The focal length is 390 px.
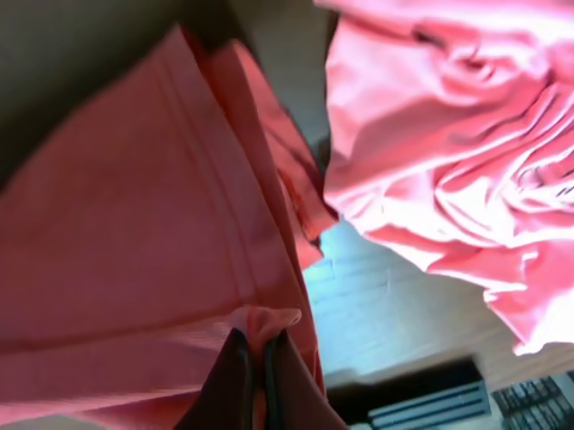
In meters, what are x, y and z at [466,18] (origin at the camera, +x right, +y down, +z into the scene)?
(0.080, -0.088, 0.178)

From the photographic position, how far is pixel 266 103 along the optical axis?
0.204 meters

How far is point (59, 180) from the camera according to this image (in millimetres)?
207

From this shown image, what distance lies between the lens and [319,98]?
0.209m

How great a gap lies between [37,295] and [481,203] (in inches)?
10.38

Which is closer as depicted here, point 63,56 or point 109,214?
point 63,56

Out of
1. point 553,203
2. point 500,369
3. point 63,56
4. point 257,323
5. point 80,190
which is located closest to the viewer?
point 257,323

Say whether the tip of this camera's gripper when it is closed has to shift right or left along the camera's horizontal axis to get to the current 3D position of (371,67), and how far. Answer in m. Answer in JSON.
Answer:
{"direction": "right", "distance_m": 0.049}

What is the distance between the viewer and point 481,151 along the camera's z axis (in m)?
0.209

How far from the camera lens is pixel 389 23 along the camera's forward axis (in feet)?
0.588

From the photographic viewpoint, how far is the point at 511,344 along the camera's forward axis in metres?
0.343

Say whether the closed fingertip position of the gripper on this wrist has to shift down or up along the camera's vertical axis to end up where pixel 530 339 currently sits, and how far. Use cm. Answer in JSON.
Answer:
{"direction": "down", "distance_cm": 4.6}

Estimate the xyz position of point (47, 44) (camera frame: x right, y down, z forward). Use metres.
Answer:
(-0.117, -0.083, 0.178)

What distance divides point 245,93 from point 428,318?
0.231m

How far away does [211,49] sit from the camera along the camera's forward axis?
0.190 m

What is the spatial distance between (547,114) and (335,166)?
0.109 metres

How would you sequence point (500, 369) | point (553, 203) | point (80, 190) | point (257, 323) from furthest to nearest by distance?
point (500, 369) > point (553, 203) > point (80, 190) > point (257, 323)

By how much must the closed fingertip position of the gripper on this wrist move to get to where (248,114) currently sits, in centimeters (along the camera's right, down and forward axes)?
(-1.1, -8.4, 9.5)

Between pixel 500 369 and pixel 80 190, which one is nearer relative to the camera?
pixel 80 190

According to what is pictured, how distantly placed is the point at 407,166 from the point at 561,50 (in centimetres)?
8.5

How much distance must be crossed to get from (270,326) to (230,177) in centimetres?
11.6

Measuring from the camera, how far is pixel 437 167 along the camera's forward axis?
0.746 feet

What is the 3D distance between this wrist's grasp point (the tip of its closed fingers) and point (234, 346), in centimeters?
1.8

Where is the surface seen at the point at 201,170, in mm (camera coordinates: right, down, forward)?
(-44, -23, 196)

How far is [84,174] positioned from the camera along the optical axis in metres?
0.205

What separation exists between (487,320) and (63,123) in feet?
1.098

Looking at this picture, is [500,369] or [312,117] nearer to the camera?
[312,117]
